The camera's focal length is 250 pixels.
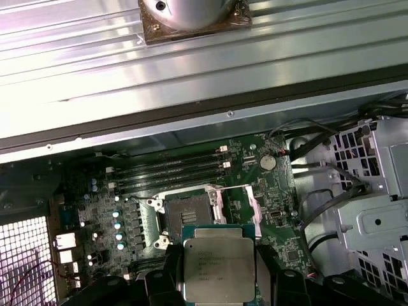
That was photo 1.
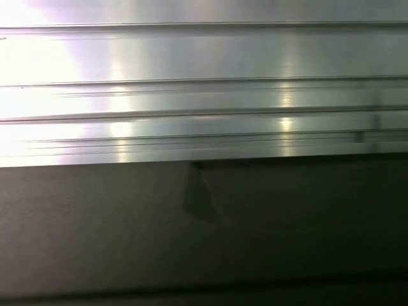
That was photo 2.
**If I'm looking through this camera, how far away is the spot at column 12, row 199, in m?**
About 0.183 metres.

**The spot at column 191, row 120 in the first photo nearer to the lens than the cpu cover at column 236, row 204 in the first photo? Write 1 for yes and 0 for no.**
1

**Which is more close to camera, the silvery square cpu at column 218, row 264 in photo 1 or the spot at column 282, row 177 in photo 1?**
The silvery square cpu at column 218, row 264 in photo 1.

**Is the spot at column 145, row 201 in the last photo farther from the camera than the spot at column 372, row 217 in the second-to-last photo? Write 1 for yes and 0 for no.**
0

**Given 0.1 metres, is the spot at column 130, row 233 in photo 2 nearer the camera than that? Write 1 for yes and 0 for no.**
0

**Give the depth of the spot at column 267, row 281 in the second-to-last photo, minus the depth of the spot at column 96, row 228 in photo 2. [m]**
-0.053 metres.

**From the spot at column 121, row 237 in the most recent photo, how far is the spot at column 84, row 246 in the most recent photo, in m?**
About 0.025 metres.

